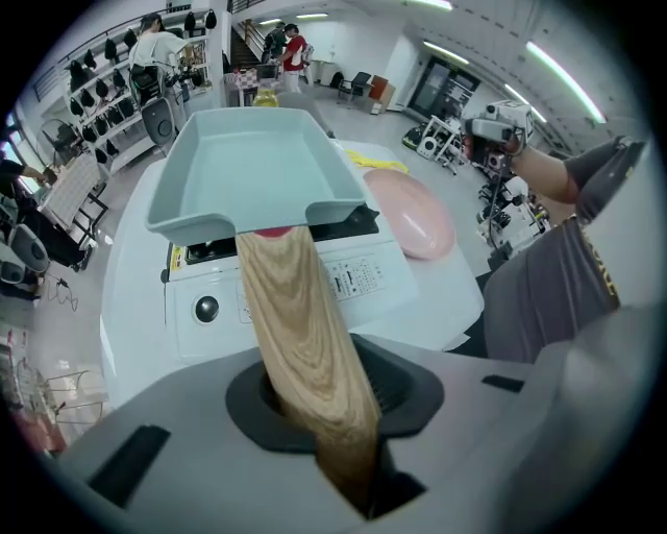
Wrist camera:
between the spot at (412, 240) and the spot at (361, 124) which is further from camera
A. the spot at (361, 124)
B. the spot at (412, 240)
A.
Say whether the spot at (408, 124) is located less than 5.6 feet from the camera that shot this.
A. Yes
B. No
B.
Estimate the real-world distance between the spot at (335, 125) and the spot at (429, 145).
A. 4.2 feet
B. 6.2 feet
B.
